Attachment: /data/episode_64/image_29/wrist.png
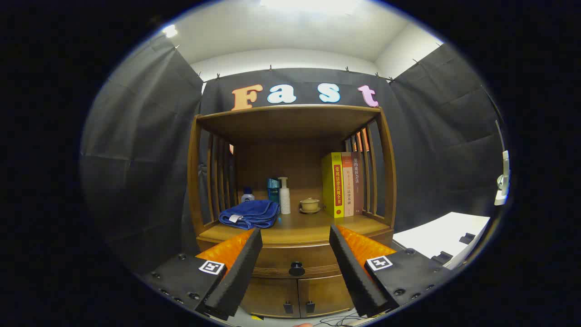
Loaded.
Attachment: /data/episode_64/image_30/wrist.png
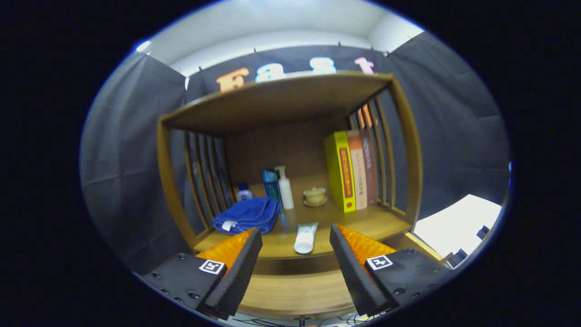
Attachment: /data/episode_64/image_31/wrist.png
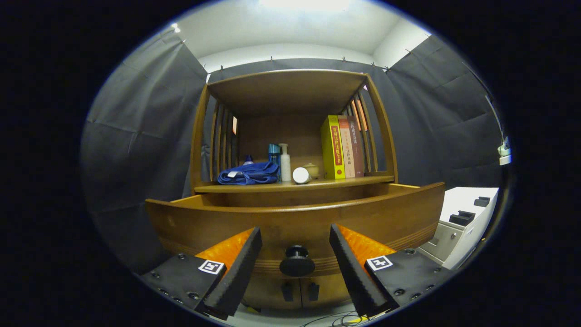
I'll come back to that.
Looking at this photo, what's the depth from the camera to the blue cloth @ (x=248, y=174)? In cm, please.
From the lens, the blue cloth @ (x=248, y=174) is about 44.5 cm away.
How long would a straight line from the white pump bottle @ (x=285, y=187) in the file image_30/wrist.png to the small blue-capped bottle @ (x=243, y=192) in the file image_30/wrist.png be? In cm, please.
Measured point to point, the white pump bottle @ (x=285, y=187) in the file image_30/wrist.png and the small blue-capped bottle @ (x=243, y=192) in the file image_30/wrist.png are 17.6 cm apart.
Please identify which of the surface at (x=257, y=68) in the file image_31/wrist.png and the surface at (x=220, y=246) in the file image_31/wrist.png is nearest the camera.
Between the surface at (x=257, y=68) in the file image_31/wrist.png and the surface at (x=220, y=246) in the file image_31/wrist.png, the lens is nearest to the surface at (x=220, y=246) in the file image_31/wrist.png.
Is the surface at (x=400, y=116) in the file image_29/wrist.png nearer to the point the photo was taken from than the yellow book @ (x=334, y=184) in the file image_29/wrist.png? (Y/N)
N
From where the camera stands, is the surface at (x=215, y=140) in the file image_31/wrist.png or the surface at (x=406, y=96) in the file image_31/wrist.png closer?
Weighing the surface at (x=215, y=140) in the file image_31/wrist.png against the surface at (x=406, y=96) in the file image_31/wrist.png for camera distance, the nearer is the surface at (x=215, y=140) in the file image_31/wrist.png.
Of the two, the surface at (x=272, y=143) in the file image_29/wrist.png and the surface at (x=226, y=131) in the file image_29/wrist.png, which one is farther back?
From the camera's viewpoint, the farther of the surface at (x=272, y=143) in the file image_29/wrist.png and the surface at (x=226, y=131) in the file image_29/wrist.png is the surface at (x=272, y=143) in the file image_29/wrist.png.
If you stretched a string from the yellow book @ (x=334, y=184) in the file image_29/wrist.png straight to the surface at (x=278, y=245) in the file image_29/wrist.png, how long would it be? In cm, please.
The real-world distance between the yellow book @ (x=334, y=184) in the file image_29/wrist.png and the surface at (x=278, y=245) in the file image_29/wrist.png is approximately 32.6 cm.
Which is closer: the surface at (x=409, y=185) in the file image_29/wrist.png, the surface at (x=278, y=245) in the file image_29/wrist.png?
For the surface at (x=409, y=185) in the file image_29/wrist.png versus the surface at (x=278, y=245) in the file image_29/wrist.png, closer to the camera is the surface at (x=278, y=245) in the file image_29/wrist.png.
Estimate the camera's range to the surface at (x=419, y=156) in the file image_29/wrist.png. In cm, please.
The distance between the camera and the surface at (x=419, y=156) in the file image_29/wrist.png comes out to 111.8 cm.
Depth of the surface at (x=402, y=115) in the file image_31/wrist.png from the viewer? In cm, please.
From the look of it, the surface at (x=402, y=115) in the file image_31/wrist.png is 113.9 cm from the camera.
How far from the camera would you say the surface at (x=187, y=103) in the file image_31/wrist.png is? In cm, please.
In camera coordinates, the surface at (x=187, y=103) in the file image_31/wrist.png has a depth of 82.5 cm.
